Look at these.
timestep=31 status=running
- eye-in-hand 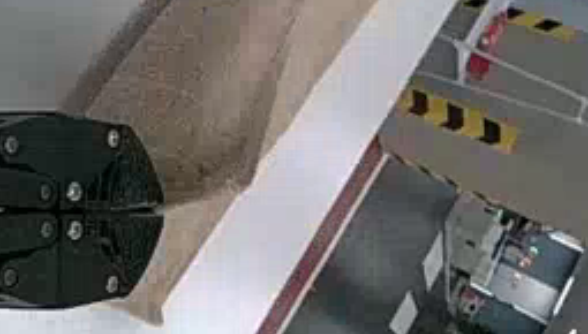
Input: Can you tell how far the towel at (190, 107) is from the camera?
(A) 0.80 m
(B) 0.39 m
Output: B
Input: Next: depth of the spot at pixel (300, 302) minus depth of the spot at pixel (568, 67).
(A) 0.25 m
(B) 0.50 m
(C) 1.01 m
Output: C
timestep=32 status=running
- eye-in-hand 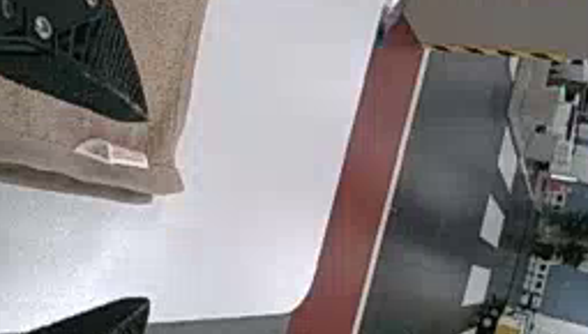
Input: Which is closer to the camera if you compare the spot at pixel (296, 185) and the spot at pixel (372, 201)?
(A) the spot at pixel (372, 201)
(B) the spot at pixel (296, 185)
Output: B
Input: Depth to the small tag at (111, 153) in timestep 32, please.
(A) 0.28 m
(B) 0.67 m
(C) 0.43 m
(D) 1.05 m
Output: A
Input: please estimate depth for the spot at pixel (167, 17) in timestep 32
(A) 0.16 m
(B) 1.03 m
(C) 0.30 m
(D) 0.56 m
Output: C
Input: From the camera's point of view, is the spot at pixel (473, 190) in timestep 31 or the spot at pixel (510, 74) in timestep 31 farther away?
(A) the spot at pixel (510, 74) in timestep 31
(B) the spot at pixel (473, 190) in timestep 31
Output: B
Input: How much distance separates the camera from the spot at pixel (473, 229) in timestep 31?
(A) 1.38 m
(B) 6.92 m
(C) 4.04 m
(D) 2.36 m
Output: B
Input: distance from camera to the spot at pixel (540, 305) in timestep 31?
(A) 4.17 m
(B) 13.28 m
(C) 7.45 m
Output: B
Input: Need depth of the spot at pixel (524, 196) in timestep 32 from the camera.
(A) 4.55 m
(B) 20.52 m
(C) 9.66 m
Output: C
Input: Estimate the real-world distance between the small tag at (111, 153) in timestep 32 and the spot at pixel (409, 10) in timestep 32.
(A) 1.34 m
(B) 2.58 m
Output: B
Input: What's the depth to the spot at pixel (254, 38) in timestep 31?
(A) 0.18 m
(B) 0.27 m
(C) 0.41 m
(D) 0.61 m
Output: C
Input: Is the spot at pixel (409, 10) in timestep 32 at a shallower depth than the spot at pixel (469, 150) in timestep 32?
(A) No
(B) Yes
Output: B
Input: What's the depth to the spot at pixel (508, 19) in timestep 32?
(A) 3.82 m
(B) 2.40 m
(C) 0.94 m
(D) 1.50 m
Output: B
